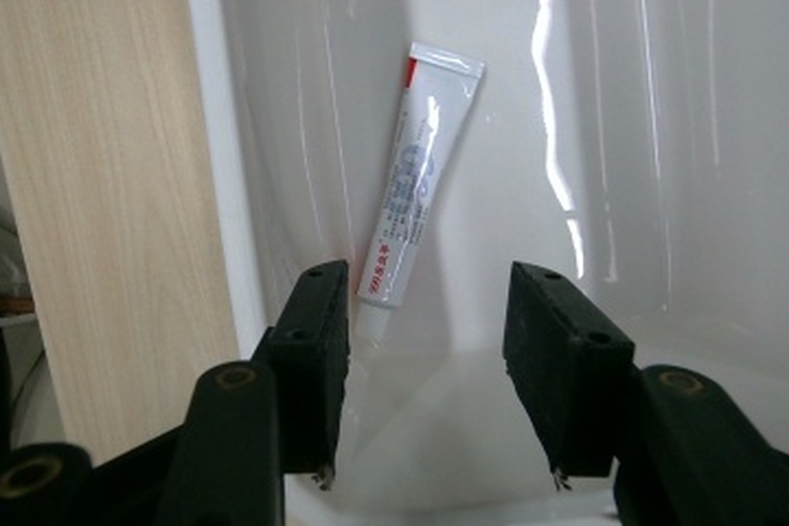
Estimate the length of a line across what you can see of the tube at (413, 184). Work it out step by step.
Actual span ~ 12.4 cm
Edges: (380, 306), (449, 53)
Span in the image = sqrt((449 - 380)**2 + (306 - 53)**2) = 262 px
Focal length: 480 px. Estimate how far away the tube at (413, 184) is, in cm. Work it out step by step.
Depth = focal length * actual span / span in the image = 480 * 12.4 / 262 = 22.7 cm
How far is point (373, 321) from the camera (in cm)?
23.3
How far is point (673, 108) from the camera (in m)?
0.23
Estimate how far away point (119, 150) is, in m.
0.23
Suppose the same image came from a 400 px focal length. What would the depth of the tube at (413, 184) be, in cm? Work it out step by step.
Depth = focal length * actual span / span in the image = 400 * 12.4 / 262 = 18.9 cm
